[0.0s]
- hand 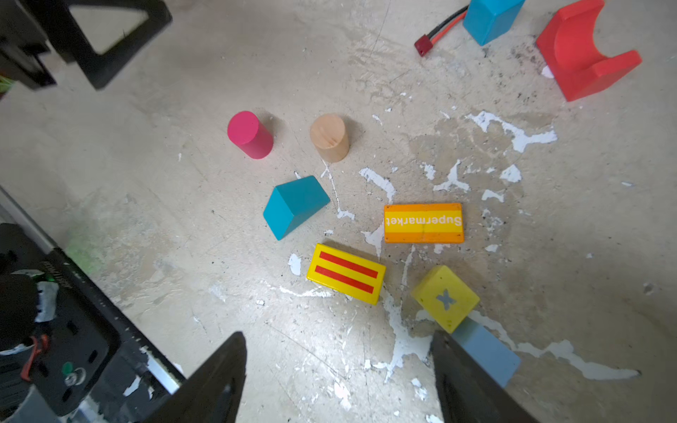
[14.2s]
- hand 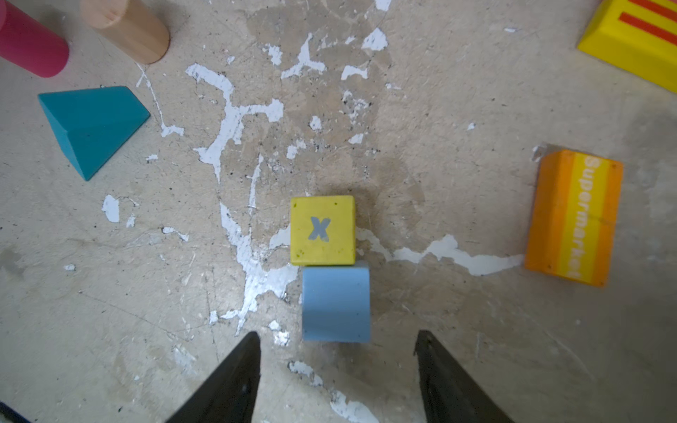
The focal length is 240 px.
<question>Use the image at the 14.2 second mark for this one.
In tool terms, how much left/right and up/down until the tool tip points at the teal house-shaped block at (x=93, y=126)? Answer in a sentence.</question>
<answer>Move 13.6 cm left and 6.6 cm up to align with the teal house-shaped block at (x=93, y=126).</answer>
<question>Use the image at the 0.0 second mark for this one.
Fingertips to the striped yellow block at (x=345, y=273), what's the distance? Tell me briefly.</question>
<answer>Approximately 9.4 cm.</answer>
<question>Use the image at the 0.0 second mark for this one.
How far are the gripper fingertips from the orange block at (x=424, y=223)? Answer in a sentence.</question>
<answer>The orange block at (x=424, y=223) is 12.0 cm away.</answer>
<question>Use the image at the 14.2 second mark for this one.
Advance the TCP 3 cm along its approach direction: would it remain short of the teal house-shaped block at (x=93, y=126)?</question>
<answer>yes</answer>
